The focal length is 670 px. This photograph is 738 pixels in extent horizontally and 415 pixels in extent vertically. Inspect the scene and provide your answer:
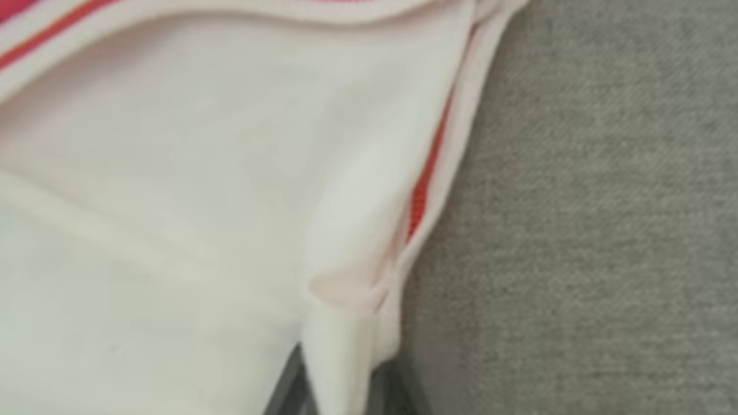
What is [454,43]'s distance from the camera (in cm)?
11.1

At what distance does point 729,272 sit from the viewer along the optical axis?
0.09 m

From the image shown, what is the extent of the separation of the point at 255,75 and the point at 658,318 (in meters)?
0.07

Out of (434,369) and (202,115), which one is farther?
(202,115)

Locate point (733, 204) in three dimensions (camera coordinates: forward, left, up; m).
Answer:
(0.096, -0.052, 0.000)

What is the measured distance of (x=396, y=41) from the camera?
11.3cm

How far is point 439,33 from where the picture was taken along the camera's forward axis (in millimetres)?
112

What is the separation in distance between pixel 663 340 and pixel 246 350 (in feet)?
0.19

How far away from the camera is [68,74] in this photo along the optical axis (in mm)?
120

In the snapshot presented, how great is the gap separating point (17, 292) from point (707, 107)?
0.11 metres

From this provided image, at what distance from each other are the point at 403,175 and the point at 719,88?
5.1cm

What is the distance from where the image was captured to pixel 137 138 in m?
0.12

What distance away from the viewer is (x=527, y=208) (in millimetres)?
100

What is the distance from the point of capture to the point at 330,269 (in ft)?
0.32

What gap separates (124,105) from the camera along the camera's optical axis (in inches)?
4.67

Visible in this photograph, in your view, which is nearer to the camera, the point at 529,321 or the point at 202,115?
the point at 529,321

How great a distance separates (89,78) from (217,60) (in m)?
0.02

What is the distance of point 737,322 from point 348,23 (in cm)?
7.4

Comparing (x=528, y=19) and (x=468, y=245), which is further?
(x=528, y=19)

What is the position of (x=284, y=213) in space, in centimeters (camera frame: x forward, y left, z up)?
(10.9, 1.4, -0.1)

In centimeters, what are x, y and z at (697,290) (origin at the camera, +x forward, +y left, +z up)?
(9.0, -4.5, -1.1)
